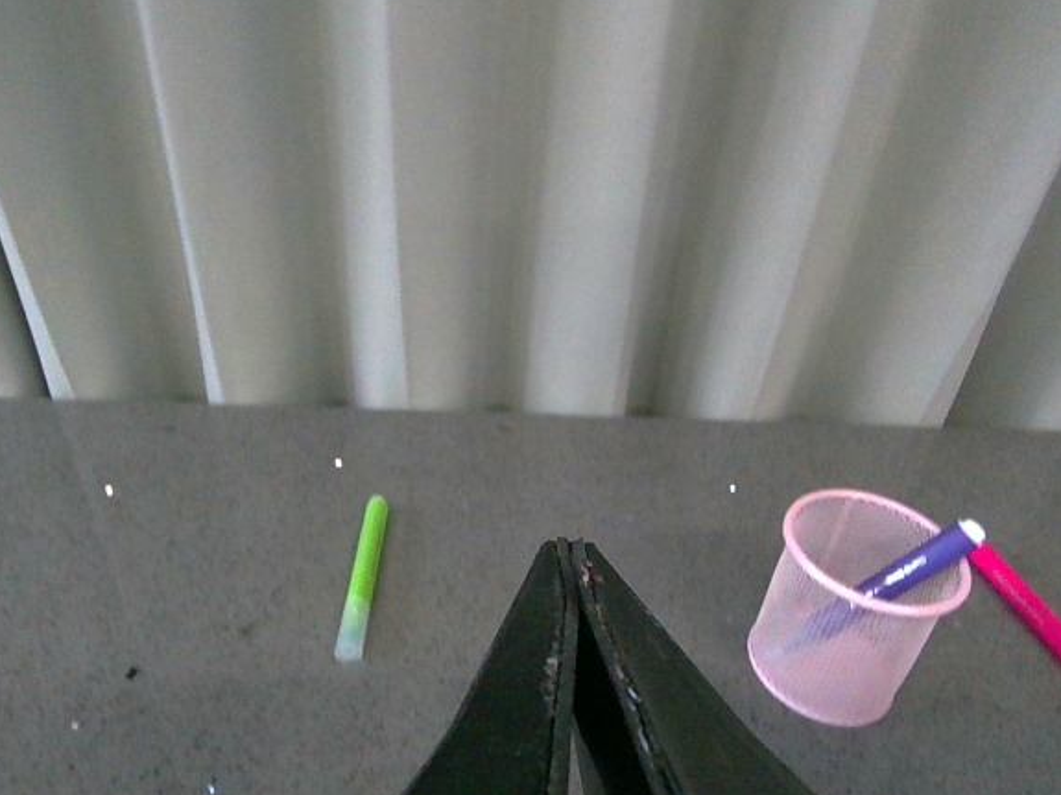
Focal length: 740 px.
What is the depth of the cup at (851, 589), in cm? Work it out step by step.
True size ≈ 12.5 cm
Edge pixels: (777, 696), (908, 509)
Apparent size = √((908 - 777)² + (696 - 509)²) = 228 px
Depth = focal length × true size / apparent size = 740 × 12.5 / 228 = 40.6 cm
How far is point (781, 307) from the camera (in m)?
0.588
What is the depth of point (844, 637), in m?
0.361
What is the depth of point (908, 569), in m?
0.374
